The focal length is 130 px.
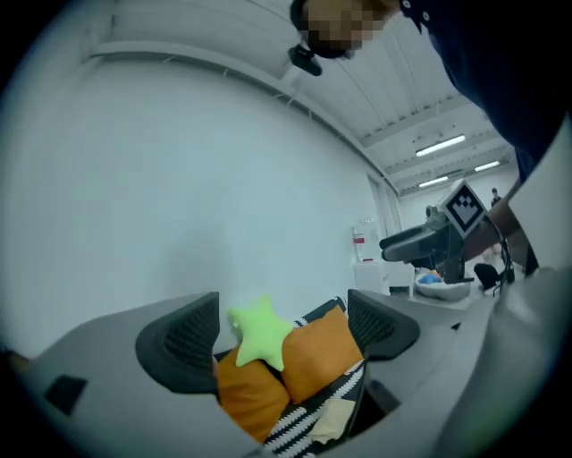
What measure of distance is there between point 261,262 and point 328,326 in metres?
0.59

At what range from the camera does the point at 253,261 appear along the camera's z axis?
775 millimetres

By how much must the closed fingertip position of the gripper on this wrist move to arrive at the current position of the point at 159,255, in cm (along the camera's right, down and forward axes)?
(-61.1, 7.9, 39.8)

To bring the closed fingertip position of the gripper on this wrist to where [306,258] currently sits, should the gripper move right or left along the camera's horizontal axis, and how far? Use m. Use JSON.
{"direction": "right", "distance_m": 0.159}

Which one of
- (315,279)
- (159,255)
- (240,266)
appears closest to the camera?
(159,255)

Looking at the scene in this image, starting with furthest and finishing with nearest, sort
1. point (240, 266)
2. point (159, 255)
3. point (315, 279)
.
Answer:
point (315, 279) > point (240, 266) > point (159, 255)

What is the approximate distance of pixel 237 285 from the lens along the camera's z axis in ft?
2.27

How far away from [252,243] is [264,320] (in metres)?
0.44

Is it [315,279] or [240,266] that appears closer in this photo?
[240,266]

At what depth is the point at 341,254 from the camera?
4.119 feet

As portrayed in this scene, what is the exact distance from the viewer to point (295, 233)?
98.3cm

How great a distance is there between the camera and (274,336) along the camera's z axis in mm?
609

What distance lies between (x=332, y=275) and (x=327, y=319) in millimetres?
434

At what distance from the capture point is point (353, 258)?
1.37 metres

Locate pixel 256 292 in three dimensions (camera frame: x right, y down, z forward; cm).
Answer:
(-16.5, 37.7, 74.2)

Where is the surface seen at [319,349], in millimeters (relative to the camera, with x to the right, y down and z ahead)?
(195, 669, 581)

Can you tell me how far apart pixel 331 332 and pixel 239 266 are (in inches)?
26.81

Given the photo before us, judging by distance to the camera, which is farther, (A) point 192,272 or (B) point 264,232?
(B) point 264,232

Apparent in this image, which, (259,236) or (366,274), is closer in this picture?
(259,236)

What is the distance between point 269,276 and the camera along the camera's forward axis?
2.658ft

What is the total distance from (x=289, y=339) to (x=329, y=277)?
63.2 cm

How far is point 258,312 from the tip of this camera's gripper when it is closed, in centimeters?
69.4

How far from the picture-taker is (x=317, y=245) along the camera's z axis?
1093mm

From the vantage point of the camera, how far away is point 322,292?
102.7 cm

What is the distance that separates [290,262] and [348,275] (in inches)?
29.24

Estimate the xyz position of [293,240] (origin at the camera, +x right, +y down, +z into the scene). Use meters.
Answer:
(0.069, 0.087, 0.962)
